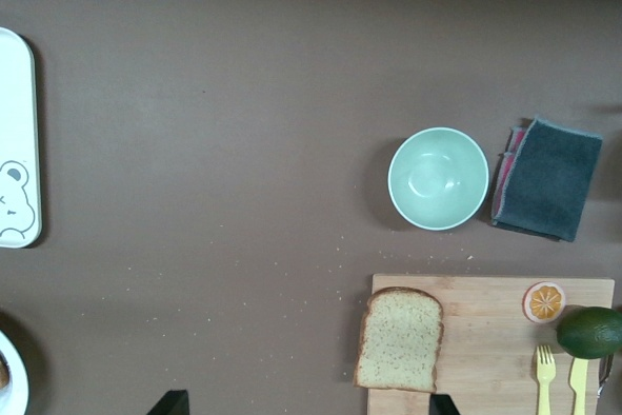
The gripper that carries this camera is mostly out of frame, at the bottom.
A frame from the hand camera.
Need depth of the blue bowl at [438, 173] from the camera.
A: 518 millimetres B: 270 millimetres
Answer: A
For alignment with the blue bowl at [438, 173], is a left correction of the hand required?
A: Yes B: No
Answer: B
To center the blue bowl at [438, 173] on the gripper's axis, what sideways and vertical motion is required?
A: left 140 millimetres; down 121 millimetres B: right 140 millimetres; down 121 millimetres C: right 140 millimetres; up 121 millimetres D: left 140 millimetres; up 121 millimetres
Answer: C
